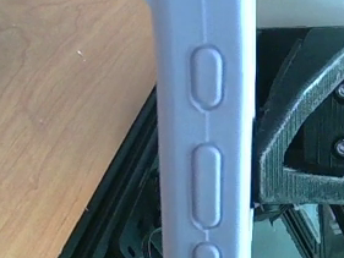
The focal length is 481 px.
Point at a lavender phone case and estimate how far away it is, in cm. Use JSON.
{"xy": [201, 94], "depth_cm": 6.0}
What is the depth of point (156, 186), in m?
0.47
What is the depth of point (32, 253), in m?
0.33
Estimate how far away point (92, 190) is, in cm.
41.1
